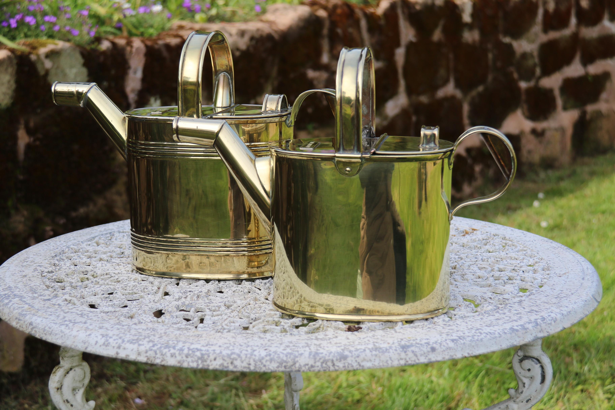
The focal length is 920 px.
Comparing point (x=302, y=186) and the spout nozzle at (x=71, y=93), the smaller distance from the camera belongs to point (x=302, y=186).
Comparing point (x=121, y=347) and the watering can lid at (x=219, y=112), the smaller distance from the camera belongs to point (x=121, y=347).
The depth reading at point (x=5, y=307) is 112.9 cm.
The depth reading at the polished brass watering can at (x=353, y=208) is 106.9 cm.
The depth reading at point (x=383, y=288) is 108.2 cm.
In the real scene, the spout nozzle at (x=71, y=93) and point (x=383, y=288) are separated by 53.4 cm, point to point.
